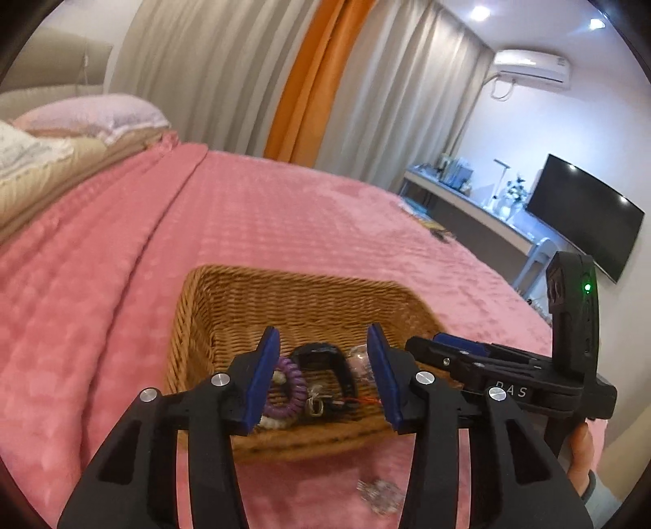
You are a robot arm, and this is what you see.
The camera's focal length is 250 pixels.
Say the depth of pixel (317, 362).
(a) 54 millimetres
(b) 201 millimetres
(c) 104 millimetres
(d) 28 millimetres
(b) 201 millimetres
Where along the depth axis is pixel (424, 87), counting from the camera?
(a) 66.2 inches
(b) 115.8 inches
(a) 66.2 inches
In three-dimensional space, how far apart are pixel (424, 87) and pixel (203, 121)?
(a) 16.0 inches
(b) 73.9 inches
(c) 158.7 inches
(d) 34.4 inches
(b) 73.9 inches
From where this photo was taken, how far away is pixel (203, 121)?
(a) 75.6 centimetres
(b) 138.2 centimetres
(b) 138.2 centimetres
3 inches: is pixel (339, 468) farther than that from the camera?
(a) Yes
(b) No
(a) Yes
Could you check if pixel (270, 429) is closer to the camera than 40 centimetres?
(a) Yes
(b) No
(a) Yes
